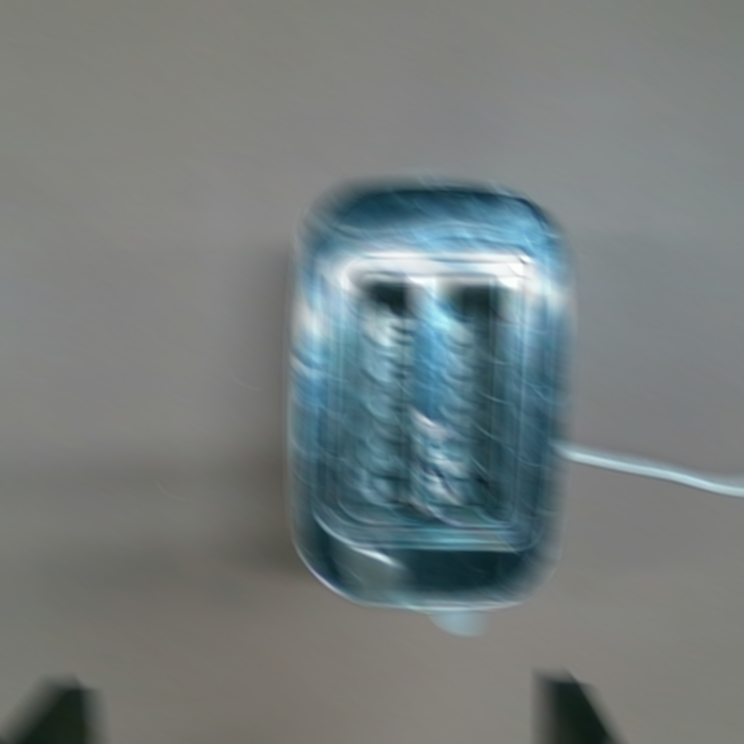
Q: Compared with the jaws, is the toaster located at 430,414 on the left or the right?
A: right
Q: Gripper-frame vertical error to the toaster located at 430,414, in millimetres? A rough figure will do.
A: up: 28
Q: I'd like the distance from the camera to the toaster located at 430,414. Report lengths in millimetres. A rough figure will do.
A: 442
